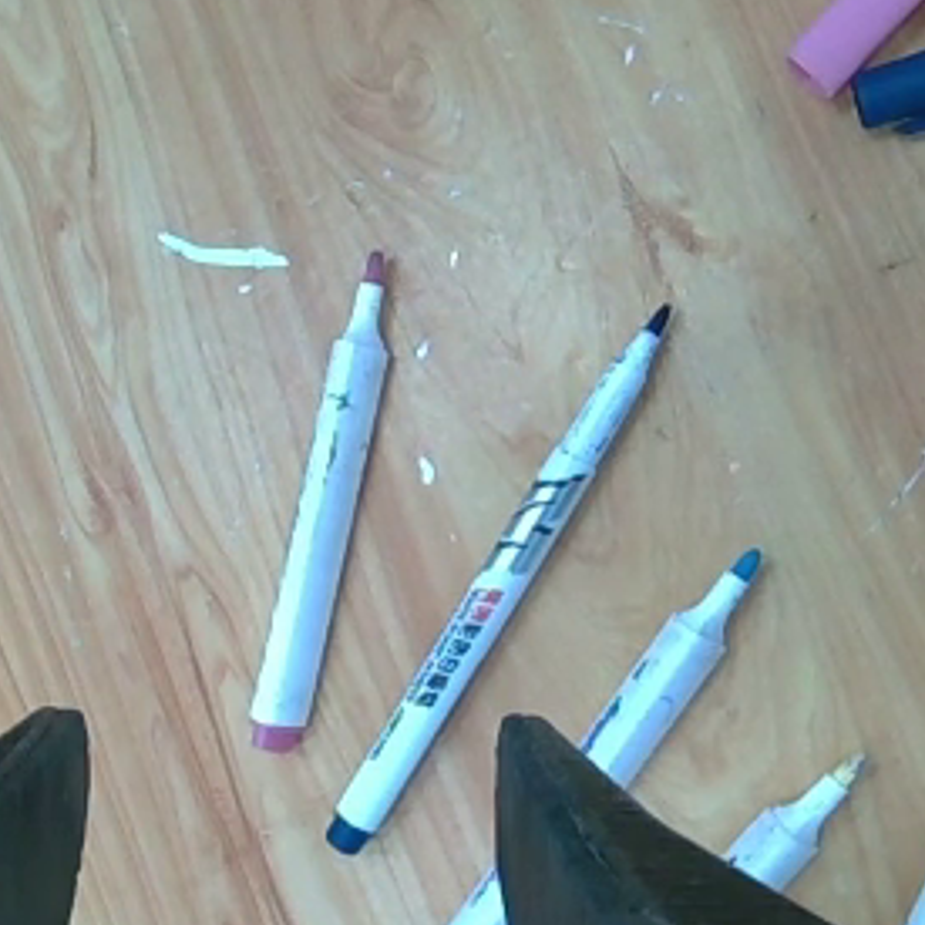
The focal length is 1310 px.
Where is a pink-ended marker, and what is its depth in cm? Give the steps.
Pixel: (321, 536)
Edges: (272, 747), (383, 259)
Size in pixels = sqrt((383 - 272)**2 + (747 - 259)**2) = 500 px
True size ~ 11.1 cm
Depth = focal length * true size / size in pixels = 1310 * 11.1 / 500 = 29.1 cm
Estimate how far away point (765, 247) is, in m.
0.264
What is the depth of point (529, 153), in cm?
28.0
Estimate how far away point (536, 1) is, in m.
0.278
